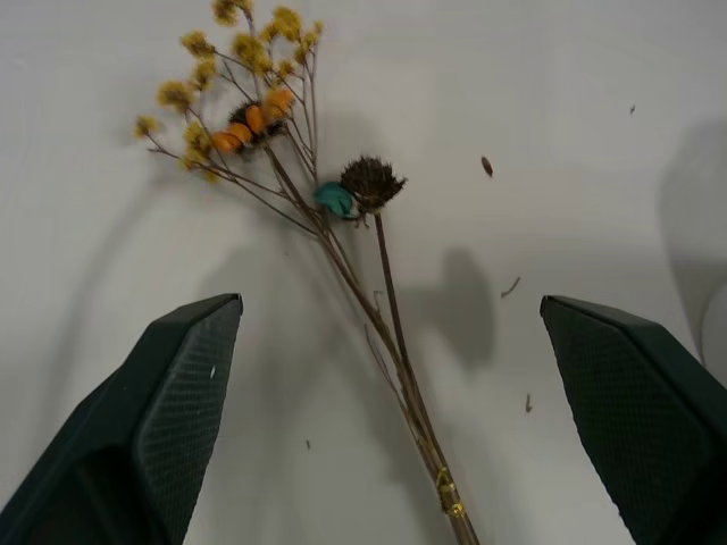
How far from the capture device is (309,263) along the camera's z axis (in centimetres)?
18.9

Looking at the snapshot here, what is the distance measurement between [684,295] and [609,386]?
0.144 m

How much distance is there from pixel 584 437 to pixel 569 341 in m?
0.019

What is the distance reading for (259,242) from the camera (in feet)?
0.629

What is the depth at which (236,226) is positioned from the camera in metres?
0.194

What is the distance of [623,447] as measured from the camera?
0.073 m

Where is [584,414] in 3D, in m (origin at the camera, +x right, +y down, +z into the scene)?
(0.043, 0.027, 0.086)

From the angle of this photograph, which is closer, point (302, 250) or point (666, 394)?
point (666, 394)

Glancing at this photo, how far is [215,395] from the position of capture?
8.5cm

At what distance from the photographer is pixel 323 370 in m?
0.175

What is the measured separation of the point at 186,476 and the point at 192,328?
0.079 ft

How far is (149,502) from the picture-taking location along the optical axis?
0.202ft

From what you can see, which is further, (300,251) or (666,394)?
(300,251)

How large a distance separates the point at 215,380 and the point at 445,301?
0.114m

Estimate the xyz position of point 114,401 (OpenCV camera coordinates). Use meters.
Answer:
(-0.035, 0.018, 0.062)

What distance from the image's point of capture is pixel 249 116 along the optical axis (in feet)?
0.624

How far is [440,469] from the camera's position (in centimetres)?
15.6

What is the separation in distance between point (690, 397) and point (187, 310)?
0.275 feet

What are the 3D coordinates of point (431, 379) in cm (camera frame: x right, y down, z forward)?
(2.6, 4.0, 17.1)

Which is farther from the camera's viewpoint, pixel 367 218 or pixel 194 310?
pixel 367 218
